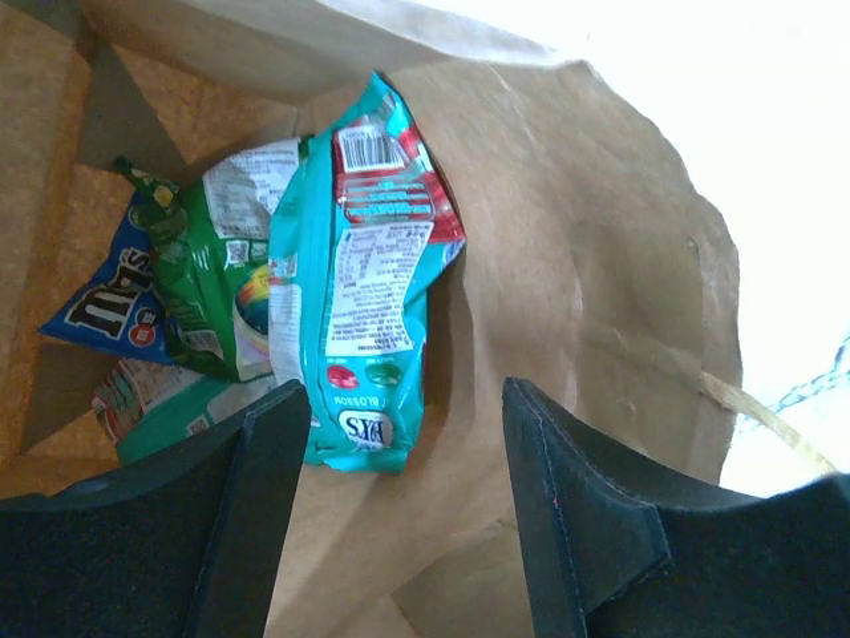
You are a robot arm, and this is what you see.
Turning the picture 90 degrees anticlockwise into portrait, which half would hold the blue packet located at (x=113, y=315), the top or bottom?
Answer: bottom
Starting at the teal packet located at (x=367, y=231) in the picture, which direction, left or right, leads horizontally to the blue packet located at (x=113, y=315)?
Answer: left
